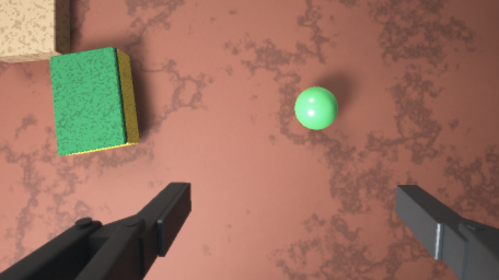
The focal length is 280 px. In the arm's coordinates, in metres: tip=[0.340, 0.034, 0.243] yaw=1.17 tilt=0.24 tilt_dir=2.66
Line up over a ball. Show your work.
Ball: at (317, 107)
Where the gripper would land: (279, 164)
Offset right in the image ≈ 0.030 m
Offset up in the image ≈ 0.052 m
Image right, in the arm's axes = (cos(yaw), sin(yaw)) = (cos(1.17), sin(1.17)) = (0.390, 0.921)
Image up, in the arm's axes = (-sin(yaw), cos(yaw)) = (-0.921, 0.390)
Move = offset right · image right + offset up · image up = 0.030 · (0.390, 0.921) + 0.052 · (-0.921, 0.390) = (-0.036, 0.048) m
Target = tip + move = (0.340, 0.034) + (-0.036, 0.048) = (0.304, 0.082) m
Distance to move = √((-0.036)² + 0.048²) = 0.060 m
Lined up to begin with (within 0.02 m)? 0.060 ≥ 0.02, so no
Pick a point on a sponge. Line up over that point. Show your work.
Sponge: at (93, 101)
Where the gripper would land: (279, 164)
Offset right in the image ≈ -0.166 m
Offset up in the image ≈ 0.057 m
Image right, in the arm's axes = (cos(yaw), sin(yaw)) = (cos(1.17), sin(1.17)) = (0.390, 0.921)
Image up, in the arm's axes = (-sin(yaw), cos(yaw)) = (-0.921, 0.390)
Move = offset right · image right + offset up · image up = -0.166 · (0.390, 0.921) + 0.057 · (-0.921, 0.390) = (-0.117, -0.131) m
Target = tip + move = (0.340, 0.034) + (-0.117, -0.131) = (0.223, -0.097) m
Distance to move = √((-0.117)² + (-0.131)²) = 0.176 m
Lined up to begin with (within 0.02 m)? 0.176 ≥ 0.02, so no
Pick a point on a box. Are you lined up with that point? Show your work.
Box: at (30, 4)
Where the gripper would land: (279, 164)
Offset right in the image ≈ -0.239 m
Offset up in the image ≈ 0.149 m
Image right, in the arm's axes = (cos(yaw), sin(yaw)) = (cos(1.17), sin(1.17)) = (0.390, 0.921)
Image up, in the arm's axes = (-sin(yaw), cos(yaw)) = (-0.921, 0.390)
Move = offset right · image right + offset up · image up = -0.239 · (0.390, 0.921) + 0.149 · (-0.921, 0.390) = (-0.230, -0.162) m
Target = tip + move = (0.340, 0.034) + (-0.230, -0.162) = (0.110, -0.128) m
Distance to move = √((-0.230)² + (-0.162)²) = 0.281 m
Lined up (within 0.02 m)? 0.281 ≥ 0.02, so no
